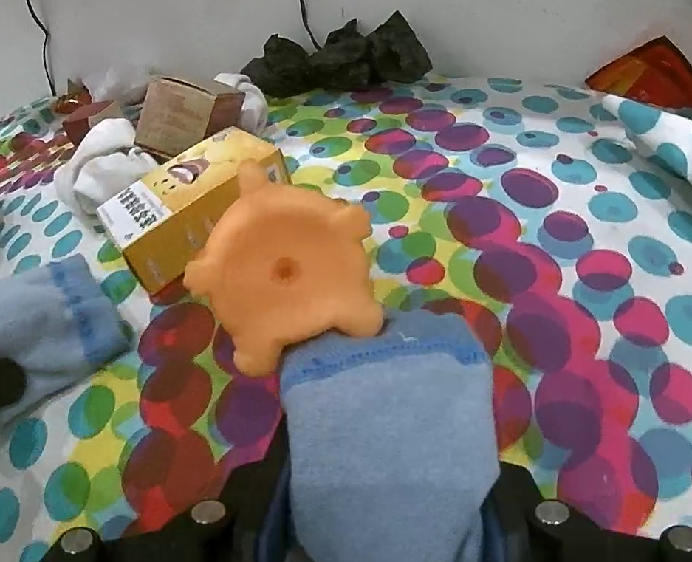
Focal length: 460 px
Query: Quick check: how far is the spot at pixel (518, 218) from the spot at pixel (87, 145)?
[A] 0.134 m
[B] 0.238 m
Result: B
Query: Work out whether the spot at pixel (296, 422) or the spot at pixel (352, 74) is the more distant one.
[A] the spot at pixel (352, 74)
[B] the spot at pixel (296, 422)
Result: A
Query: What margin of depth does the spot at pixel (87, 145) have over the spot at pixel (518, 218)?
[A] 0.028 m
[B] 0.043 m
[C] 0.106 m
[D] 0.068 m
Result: B
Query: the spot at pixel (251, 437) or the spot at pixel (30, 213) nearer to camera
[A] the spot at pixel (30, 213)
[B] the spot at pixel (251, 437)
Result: B
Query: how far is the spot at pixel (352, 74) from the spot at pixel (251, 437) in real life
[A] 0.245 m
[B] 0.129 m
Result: A
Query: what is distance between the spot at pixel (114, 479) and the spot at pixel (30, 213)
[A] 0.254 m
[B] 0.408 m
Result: A
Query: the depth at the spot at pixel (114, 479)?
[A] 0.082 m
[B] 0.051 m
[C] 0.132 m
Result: C
